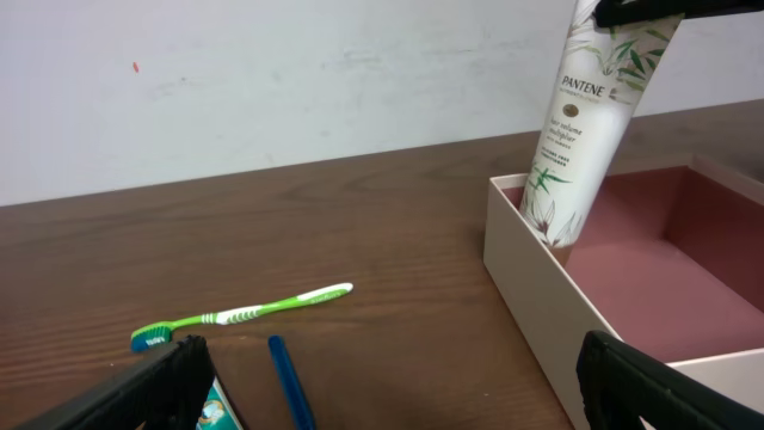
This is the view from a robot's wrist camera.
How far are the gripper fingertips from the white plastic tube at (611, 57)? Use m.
approx. 0.214 metres
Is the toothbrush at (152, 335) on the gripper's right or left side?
left
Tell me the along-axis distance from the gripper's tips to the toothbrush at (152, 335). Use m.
approx. 0.168 metres
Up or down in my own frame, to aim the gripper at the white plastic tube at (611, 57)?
up
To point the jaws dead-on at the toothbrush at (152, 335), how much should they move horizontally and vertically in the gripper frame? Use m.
0.190 metres left / 0.153 metres down
